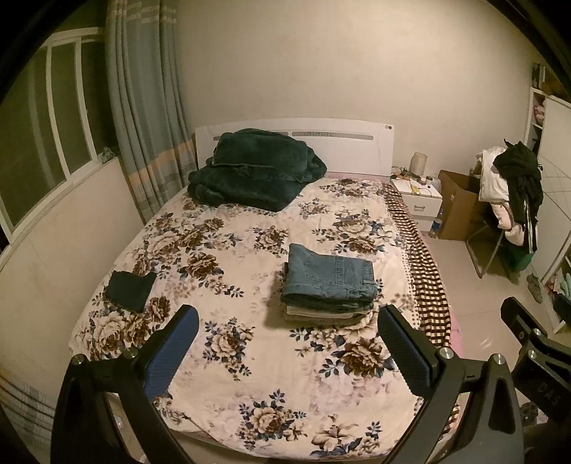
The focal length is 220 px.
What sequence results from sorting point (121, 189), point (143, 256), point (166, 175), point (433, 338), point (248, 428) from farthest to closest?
point (166, 175)
point (121, 189)
point (143, 256)
point (433, 338)
point (248, 428)

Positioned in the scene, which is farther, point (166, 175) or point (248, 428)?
point (166, 175)

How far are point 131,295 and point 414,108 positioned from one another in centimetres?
236.0

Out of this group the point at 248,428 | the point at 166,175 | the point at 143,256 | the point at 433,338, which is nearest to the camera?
the point at 248,428

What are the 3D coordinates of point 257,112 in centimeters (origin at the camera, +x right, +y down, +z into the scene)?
(-25.3, -110.0, 162.8)

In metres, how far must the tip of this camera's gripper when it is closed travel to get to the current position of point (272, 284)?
0.768

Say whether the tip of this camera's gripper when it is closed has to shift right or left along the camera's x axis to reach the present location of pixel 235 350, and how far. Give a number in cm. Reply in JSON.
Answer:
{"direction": "left", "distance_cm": 17.4}

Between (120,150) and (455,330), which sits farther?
(120,150)

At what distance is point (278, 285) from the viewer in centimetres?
87.6

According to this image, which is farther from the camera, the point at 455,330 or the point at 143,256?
the point at 143,256

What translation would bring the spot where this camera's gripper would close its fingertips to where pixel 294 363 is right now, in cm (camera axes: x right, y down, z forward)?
(2.4, 35.5, 49.9)

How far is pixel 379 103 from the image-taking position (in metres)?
1.445

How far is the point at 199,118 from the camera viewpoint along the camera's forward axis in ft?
5.490

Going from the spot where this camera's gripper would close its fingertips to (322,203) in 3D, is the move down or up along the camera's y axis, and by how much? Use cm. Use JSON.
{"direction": "up", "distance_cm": 27.7}

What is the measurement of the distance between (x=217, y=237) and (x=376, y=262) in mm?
802

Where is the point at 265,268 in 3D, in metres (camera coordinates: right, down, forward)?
(-0.092, 0.115, 0.951)

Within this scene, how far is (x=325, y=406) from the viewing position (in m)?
0.518

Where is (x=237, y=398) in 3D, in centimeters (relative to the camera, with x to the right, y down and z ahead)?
(-15.4, 48.8, 54.5)

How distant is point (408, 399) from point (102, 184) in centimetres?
190.0

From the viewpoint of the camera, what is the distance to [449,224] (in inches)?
64.91

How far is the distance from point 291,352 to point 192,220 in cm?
97.0

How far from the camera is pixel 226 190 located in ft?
4.357

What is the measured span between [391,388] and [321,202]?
110.8cm

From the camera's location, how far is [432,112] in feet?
4.504

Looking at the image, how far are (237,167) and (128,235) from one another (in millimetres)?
960

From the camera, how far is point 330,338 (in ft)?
2.253

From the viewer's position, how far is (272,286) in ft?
2.865
